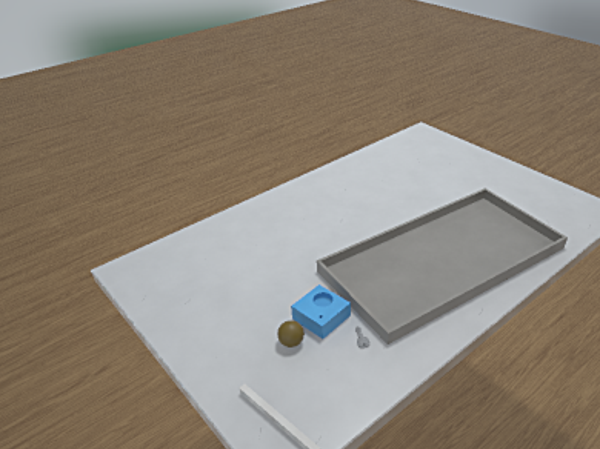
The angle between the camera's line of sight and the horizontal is 36°.
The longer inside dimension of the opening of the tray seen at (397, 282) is 15.4 inches.
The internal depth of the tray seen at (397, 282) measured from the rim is 0.8 inches.
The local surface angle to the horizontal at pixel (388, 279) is 0°.
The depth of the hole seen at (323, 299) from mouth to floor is 0.4 inches.
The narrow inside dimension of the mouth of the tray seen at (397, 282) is 7.5 inches.
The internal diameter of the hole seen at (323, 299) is 1.3 inches.
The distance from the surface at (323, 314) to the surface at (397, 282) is 6.2 inches.
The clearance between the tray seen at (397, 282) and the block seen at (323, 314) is 0.5 inches.
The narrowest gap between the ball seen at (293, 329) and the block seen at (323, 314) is 0.6 inches.
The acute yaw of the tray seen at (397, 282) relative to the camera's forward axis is 63°.
